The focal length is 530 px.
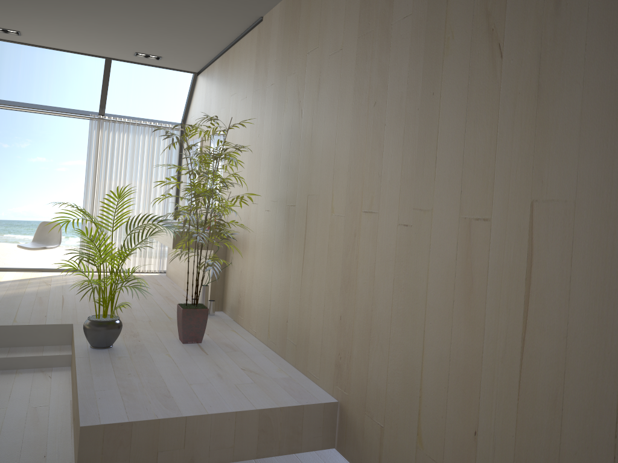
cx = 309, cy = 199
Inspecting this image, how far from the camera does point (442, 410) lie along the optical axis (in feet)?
7.34

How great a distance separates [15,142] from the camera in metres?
15.8

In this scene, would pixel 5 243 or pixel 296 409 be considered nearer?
pixel 296 409

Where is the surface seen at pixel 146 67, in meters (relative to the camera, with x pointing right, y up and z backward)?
(-5.18, 4.21, -17.07)

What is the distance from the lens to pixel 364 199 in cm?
293

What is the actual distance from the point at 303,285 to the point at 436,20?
190 cm

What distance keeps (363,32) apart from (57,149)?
50.6ft

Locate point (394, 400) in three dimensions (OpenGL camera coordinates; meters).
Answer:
(0.41, -0.96, -2.55)

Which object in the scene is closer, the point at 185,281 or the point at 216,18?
the point at 216,18

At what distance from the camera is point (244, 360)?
367 centimetres

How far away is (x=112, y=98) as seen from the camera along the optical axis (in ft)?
55.1

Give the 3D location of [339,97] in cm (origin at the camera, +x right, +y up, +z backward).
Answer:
(19, 63, -330)

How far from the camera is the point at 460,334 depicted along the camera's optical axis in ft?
7.12

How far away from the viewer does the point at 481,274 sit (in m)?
2.08

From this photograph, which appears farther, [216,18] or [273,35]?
[216,18]

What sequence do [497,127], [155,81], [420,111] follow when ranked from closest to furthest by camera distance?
[497,127], [420,111], [155,81]

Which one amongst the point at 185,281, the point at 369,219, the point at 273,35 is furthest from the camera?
the point at 185,281

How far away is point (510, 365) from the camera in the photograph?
1922 mm

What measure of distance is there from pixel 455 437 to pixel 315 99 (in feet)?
7.44

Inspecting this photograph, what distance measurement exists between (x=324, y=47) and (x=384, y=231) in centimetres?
145

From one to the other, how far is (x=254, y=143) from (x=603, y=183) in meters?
3.41

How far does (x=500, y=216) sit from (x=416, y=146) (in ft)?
2.10

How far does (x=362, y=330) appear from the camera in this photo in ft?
9.38
